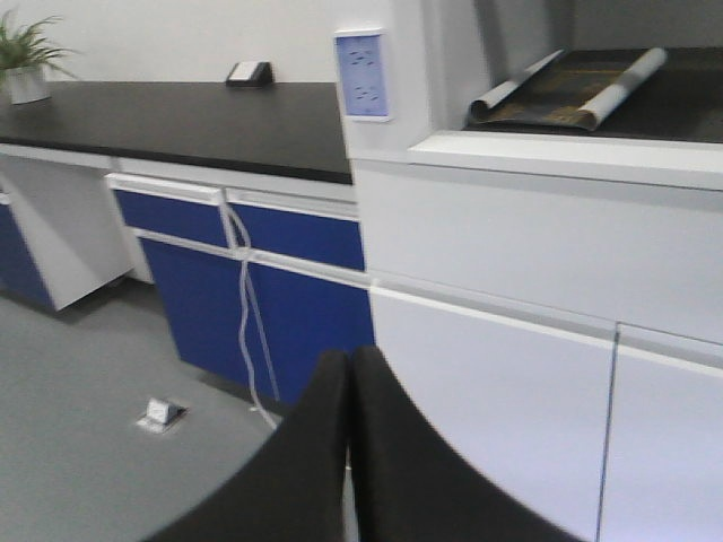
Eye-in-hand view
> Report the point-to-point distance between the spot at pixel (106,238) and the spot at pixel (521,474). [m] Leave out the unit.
1.80
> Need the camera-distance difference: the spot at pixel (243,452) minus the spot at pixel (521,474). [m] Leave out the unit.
0.56
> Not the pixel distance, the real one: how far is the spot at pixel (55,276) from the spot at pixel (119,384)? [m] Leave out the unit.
0.54
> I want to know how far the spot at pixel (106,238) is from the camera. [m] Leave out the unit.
2.15
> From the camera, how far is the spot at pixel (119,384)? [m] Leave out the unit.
1.74
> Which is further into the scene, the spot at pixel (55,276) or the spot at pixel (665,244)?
spot at pixel (55,276)
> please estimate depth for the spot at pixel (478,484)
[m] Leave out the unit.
0.07
